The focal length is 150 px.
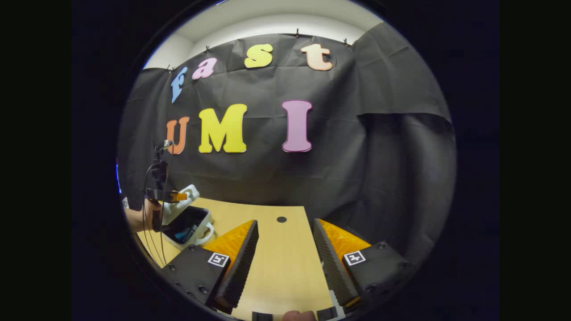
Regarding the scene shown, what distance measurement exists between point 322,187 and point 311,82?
72.8cm

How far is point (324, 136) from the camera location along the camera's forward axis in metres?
0.790

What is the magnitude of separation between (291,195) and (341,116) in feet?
2.071

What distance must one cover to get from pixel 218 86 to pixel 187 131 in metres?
0.382

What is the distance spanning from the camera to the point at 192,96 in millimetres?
683

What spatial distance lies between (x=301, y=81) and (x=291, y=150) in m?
0.483

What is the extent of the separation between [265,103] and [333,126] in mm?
419

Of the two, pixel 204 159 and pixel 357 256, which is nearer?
pixel 357 256

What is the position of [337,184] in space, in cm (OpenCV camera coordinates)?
(34.1, 7.2, 87.5)

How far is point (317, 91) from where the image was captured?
70.0 centimetres

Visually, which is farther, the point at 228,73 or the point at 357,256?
the point at 228,73

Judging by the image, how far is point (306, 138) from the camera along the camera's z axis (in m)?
0.789

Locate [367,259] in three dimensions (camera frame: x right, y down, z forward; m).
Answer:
(0.051, 0.059, 0.062)

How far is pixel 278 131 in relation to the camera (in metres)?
0.783

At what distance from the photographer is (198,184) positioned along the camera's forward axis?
871 mm

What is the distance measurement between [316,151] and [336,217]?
55.0cm

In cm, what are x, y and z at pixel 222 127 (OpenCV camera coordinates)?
(-36.2, -31.7, 78.1)

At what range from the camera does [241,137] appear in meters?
0.806

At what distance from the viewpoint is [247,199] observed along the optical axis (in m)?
0.918

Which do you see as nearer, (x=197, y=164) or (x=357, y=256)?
(x=357, y=256)

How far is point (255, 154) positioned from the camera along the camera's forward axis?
828 mm
